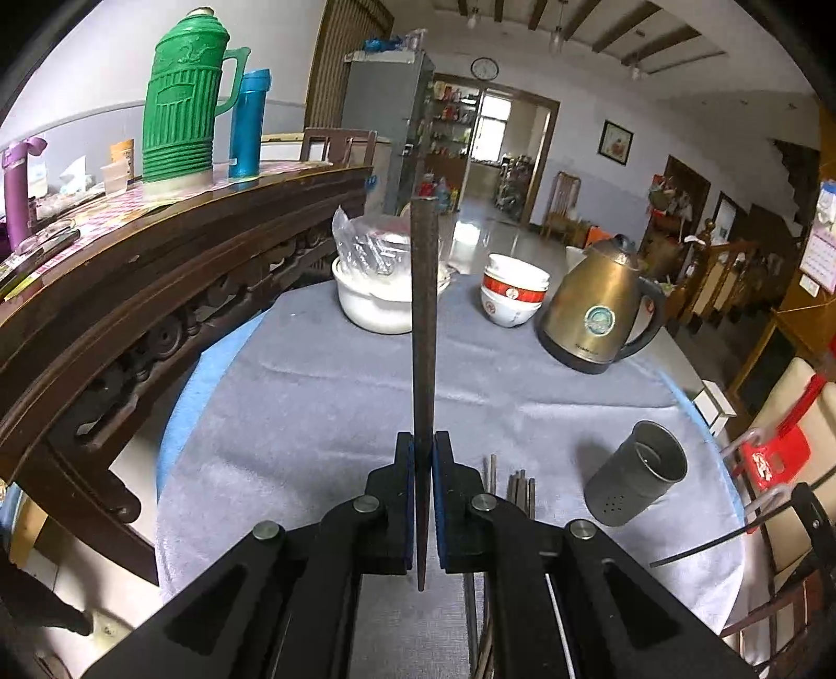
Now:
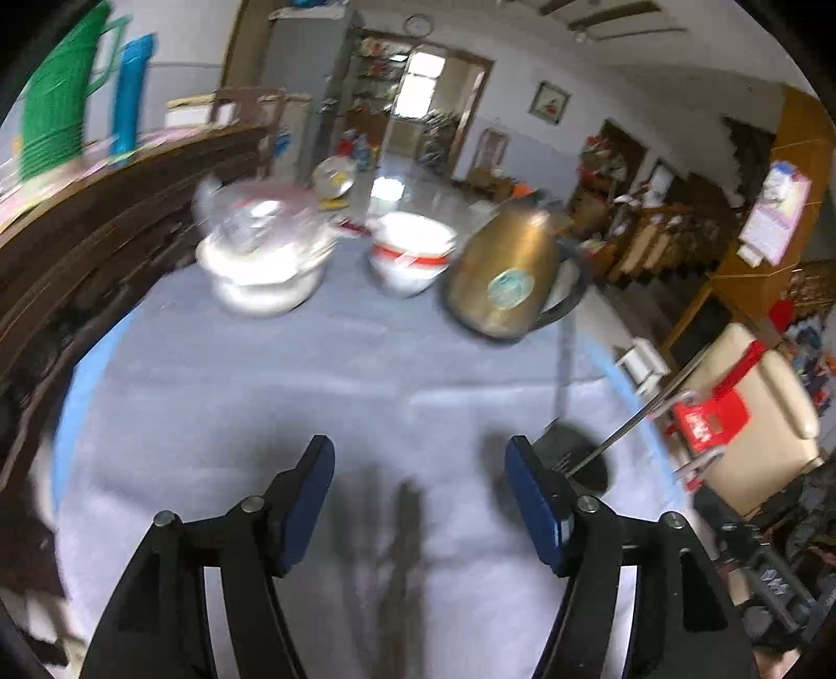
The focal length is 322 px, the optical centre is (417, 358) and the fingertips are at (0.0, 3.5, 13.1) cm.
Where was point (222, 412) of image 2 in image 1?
[351, 406]
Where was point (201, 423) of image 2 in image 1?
[329, 413]
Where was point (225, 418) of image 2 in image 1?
[353, 411]
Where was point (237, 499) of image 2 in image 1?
[348, 495]
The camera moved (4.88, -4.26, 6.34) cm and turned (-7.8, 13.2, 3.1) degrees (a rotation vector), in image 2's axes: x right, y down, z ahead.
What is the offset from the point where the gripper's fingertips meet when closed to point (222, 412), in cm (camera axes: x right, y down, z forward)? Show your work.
Same point in image 1: (351, 406)
Lens distortion: too large to triangulate
Depth ≈ 28.7 cm
Right of the camera ≈ -20.2 cm
Down from the camera ≈ 5.6 cm
Offset = (right, down, depth) − fingertips = (-20.2, 5.6, 28.7) − (0.0, 3.5, 13.1) = (-20.2, 2.1, 15.6) cm
Between the fingers? no
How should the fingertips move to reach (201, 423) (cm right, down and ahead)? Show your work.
Same point in image 1: (329, 413)
Lens distortion: too large to triangulate
Depth ≈ 26.8 cm
Right of the camera ≈ -21.9 cm
Down from the camera ≈ 6.6 cm
Offset = (right, down, depth) − fingertips = (-21.9, 6.6, 26.8) − (0.0, 3.5, 13.1) = (-21.9, 3.1, 13.7) cm
Between the fingers? no
